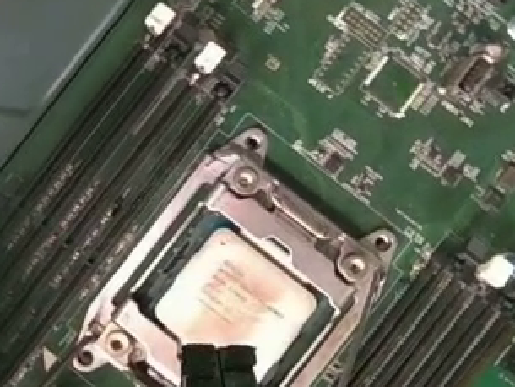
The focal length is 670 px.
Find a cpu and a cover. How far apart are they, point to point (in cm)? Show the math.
Cpu: pixel (228, 296), depth ≈ 22.1 cm
Cover: pixel (308, 220), depth ≈ 22.3 cm
Offset in the image plane ≈ 3.6 cm
Depth offset = 22.3 - 22.1 = 0.2 cm
Distance = √(offset in the image plane² + depth offset²) = √(3.6² + 0.2²) = 3.6 cm
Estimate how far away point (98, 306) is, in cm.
22.9
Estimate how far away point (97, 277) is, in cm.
23.0
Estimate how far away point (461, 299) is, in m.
0.223
